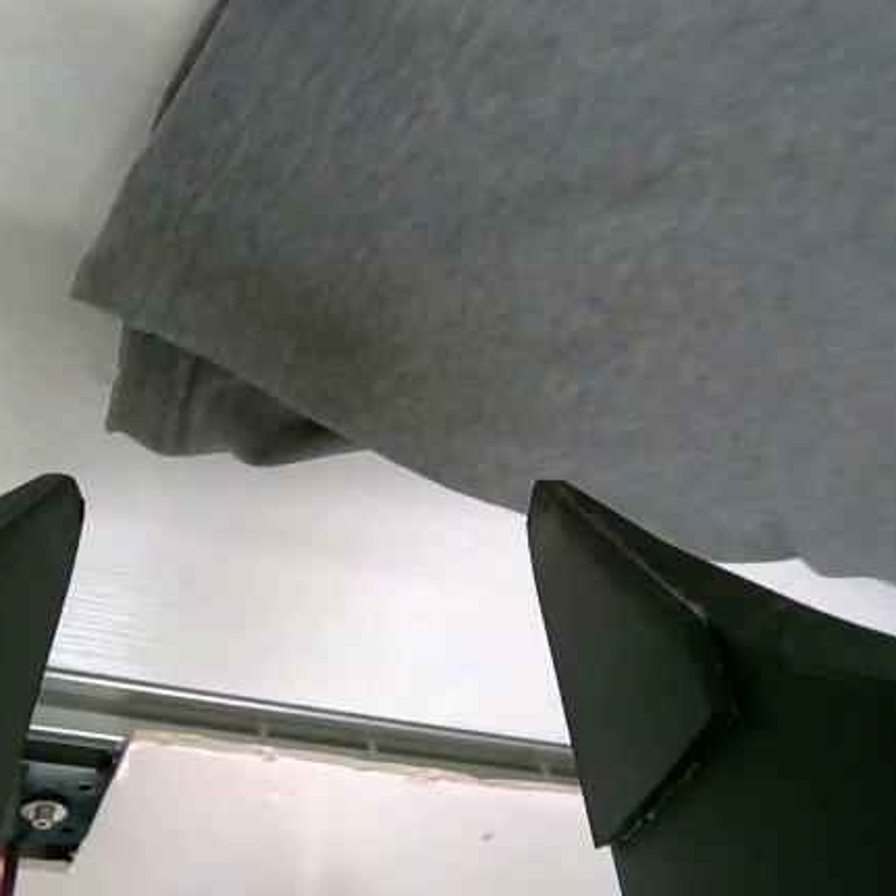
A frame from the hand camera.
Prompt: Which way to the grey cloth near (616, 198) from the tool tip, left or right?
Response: Right, I think.

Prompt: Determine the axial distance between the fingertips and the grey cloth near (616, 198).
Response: Estimated 85 millimeters.

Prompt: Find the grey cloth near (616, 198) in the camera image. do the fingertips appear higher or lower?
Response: The fingertips are lower in the camera image.

